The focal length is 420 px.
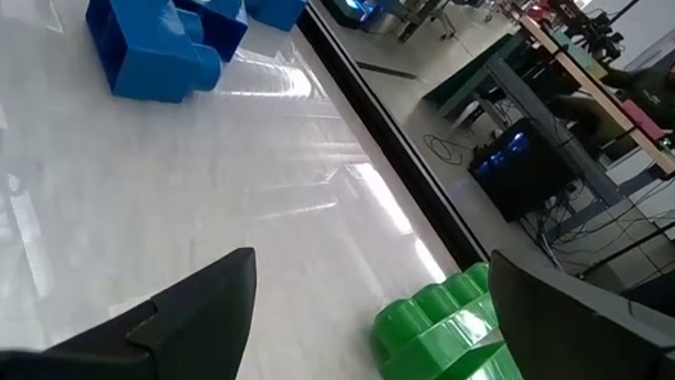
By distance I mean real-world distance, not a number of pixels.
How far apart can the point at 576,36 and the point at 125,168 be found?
11.389 feet

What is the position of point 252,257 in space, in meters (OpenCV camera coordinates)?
(-0.021, 0.017, 0.102)

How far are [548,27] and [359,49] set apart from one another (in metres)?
1.260

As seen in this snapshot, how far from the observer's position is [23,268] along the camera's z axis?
0.470ft

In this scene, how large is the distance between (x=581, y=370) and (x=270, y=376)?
13.3cm

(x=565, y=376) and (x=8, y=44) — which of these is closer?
(x=565, y=376)

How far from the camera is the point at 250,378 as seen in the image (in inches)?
6.60

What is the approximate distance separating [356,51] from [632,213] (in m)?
2.824

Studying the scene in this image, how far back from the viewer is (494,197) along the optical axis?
2771 mm

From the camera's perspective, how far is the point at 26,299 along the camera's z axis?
138 mm

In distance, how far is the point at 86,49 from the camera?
227 millimetres

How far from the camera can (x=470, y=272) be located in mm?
272

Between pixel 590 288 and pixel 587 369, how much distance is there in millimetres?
17

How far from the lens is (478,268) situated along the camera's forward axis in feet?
0.900

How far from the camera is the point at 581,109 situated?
9.263ft

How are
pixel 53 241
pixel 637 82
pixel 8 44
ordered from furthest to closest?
1. pixel 637 82
2. pixel 8 44
3. pixel 53 241

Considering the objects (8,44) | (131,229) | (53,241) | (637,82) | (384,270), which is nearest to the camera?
(53,241)

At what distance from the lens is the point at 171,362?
0.061m

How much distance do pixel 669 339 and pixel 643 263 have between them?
4.308 meters

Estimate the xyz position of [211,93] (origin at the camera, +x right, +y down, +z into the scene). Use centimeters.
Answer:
(-8.2, -6.3, 26.8)

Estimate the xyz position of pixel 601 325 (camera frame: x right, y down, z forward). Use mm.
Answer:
(43, 22, 68)

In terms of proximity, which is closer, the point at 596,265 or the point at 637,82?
the point at 637,82

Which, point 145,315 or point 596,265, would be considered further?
point 596,265
